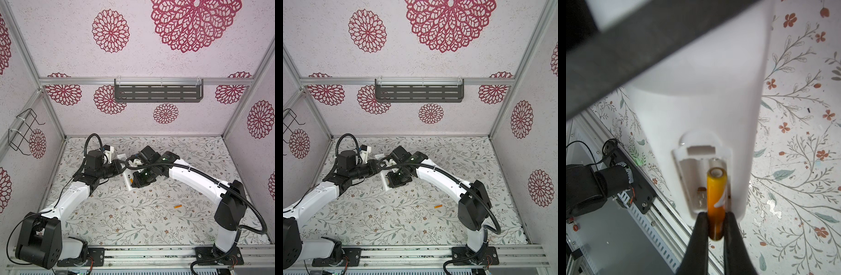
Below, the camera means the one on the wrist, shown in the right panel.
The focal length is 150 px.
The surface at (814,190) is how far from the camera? Roughly 204 mm from the viewpoint.
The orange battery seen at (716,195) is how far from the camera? Roughly 75 mm from the viewpoint.
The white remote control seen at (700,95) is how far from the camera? Roughly 49 mm from the viewpoint.
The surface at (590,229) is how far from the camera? Roughly 578 mm from the viewpoint.
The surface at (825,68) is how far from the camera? Roughly 180 mm from the viewpoint.
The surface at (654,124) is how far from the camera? Roughly 57 mm from the viewpoint.
